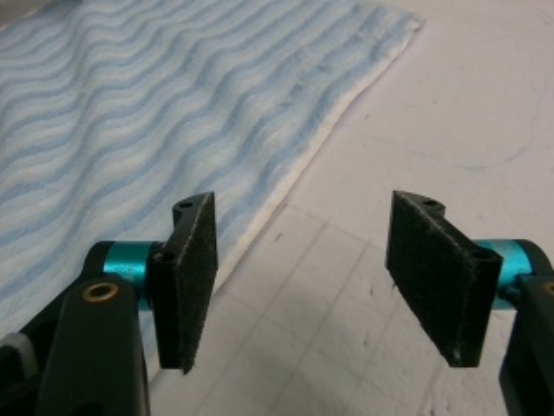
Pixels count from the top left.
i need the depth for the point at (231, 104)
20.8 cm
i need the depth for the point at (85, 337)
5.4 cm
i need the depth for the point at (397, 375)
12.3 cm
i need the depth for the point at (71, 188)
17.4 cm
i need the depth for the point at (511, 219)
15.9 cm
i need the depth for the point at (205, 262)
9.1 cm
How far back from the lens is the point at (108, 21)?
27.0 cm
